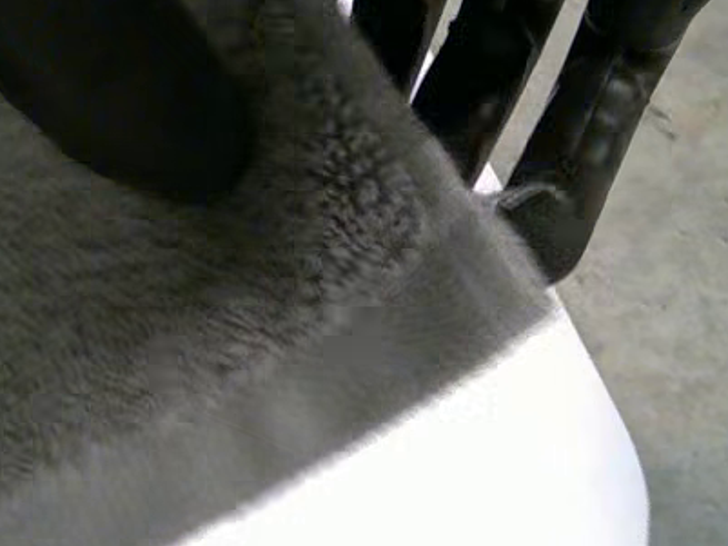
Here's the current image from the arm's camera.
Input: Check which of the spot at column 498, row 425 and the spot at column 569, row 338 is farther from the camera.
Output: The spot at column 569, row 338
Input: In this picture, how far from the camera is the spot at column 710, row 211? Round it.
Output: 0.47 metres
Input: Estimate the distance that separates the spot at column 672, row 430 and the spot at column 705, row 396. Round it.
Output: 0.04 metres
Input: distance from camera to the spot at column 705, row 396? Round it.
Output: 0.51 metres
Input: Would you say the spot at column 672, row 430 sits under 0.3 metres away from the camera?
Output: No
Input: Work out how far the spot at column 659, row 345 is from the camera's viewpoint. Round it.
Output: 0.51 metres
